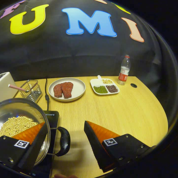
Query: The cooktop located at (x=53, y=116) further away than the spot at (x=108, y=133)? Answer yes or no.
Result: yes
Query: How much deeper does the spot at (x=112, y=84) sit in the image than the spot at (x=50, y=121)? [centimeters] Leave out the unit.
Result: 28.0
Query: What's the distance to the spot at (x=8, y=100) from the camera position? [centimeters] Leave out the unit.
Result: 16.5
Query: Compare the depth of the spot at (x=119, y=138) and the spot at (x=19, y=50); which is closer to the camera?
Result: spot at (x=119, y=138)
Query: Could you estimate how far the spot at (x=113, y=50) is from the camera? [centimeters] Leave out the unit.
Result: 50.8
